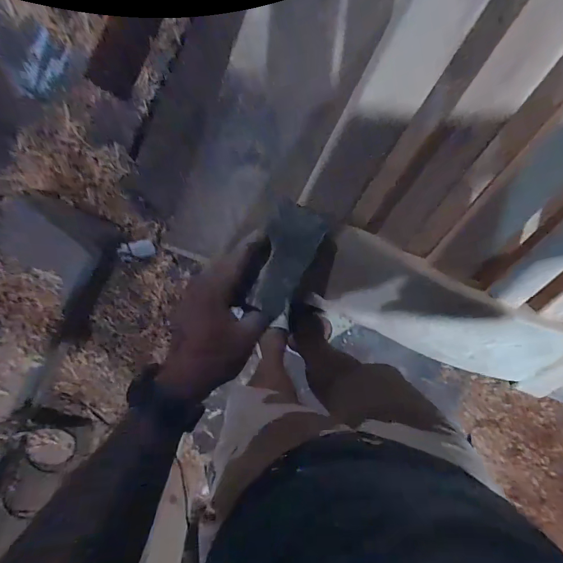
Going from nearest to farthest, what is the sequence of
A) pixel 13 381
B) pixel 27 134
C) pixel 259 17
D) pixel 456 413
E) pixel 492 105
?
pixel 492 105 → pixel 259 17 → pixel 13 381 → pixel 27 134 → pixel 456 413

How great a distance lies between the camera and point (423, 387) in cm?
141.5

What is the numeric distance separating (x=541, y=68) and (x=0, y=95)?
1.416m

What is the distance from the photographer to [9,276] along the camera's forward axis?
3.102ft

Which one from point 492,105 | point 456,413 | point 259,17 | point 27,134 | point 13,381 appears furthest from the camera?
point 456,413

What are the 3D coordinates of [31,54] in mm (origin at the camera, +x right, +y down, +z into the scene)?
(-759, -687, 1097)

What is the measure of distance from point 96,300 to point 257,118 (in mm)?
1033

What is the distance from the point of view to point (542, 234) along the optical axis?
1.134 feet

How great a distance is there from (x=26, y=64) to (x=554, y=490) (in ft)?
8.405

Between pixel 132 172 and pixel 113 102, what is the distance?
0.211 meters

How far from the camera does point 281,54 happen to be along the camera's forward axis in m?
0.406

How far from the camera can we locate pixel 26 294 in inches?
37.59

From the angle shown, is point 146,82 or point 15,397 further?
point 146,82

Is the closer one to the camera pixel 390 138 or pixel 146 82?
pixel 390 138

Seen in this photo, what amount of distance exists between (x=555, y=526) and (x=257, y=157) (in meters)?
2.111

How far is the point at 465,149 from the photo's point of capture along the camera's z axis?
1.021 feet

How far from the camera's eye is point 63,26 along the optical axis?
3.574 ft

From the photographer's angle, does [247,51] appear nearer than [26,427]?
Yes

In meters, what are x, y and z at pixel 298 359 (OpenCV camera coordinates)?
(0.047, 0.215, 0.994)

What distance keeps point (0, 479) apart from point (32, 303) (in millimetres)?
706

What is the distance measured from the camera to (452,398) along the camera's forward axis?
140.6cm

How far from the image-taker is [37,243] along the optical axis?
3.062ft

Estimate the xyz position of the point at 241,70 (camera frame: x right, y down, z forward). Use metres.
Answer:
(-0.044, -0.232, 0.401)
